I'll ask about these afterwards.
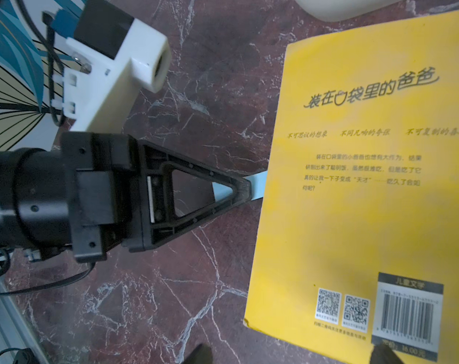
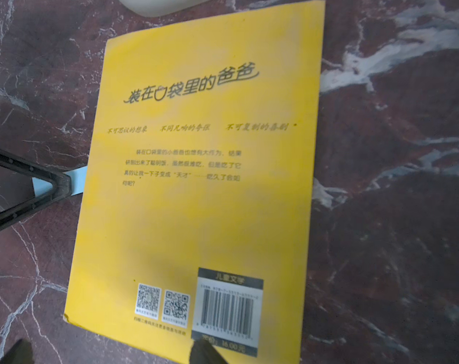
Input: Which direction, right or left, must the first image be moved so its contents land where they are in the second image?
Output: left
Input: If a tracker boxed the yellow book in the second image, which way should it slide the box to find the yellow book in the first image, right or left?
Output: right
